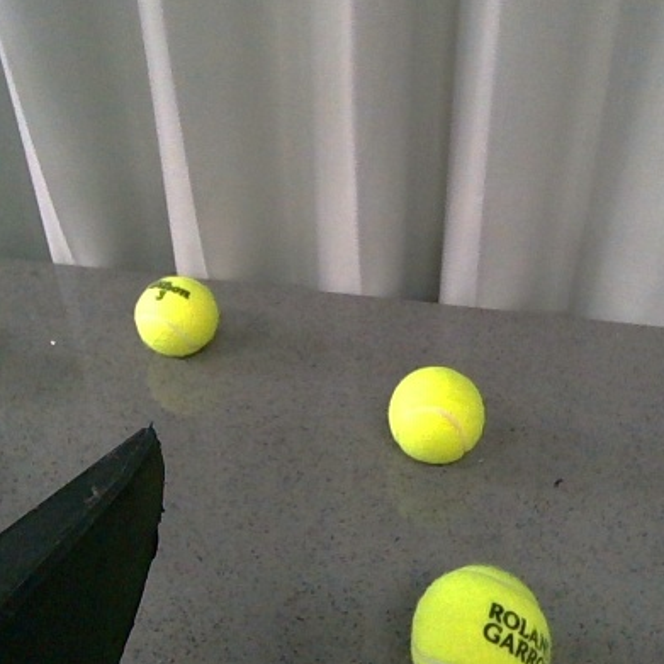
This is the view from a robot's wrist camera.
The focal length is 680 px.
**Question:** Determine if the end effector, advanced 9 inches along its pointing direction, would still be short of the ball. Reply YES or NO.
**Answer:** NO

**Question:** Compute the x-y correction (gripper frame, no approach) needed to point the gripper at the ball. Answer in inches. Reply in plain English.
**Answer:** Shift it 1.6 inches right and 8.8 inches down.

